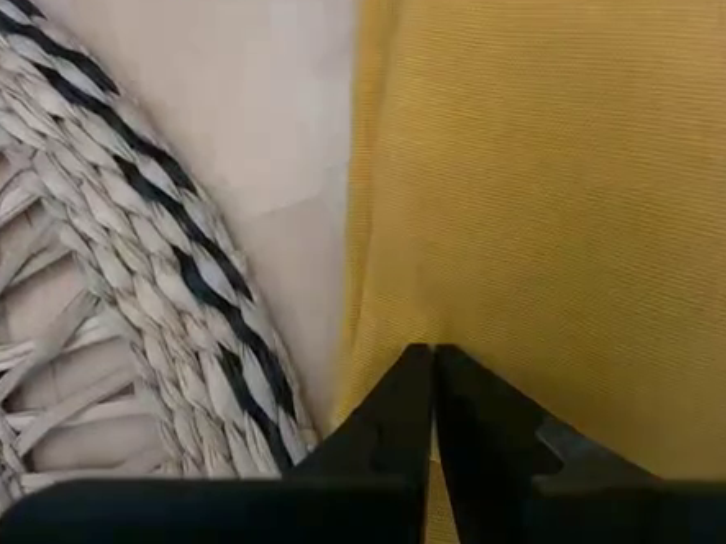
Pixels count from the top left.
Looking at this photo, what's the depth of point [241, 97] in m? Digits only.
=> 0.119
How far back from the lens is point [638, 126] in m? Digits only.
=> 0.107
What depth does the camera see point [323, 176] at in m? Digits only.
=> 0.116
